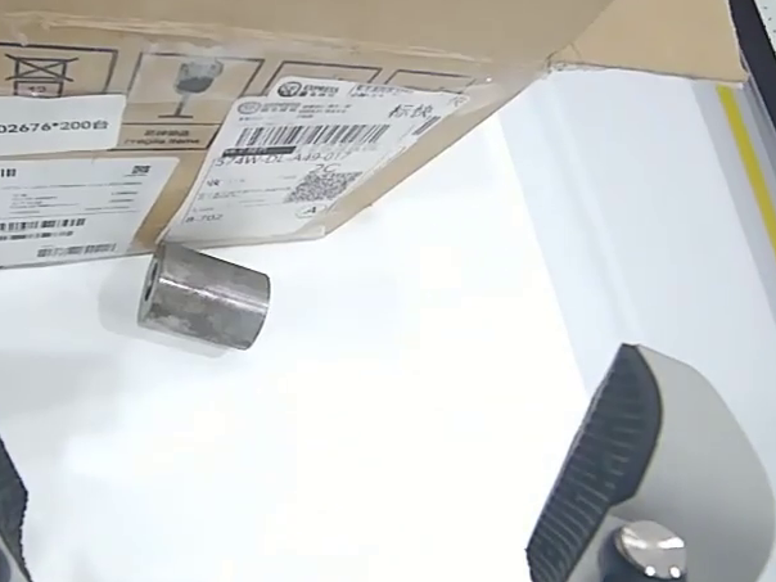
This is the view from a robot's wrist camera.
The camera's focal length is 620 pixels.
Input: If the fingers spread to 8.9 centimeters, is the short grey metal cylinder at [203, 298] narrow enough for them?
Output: Yes
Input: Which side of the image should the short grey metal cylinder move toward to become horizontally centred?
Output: Right
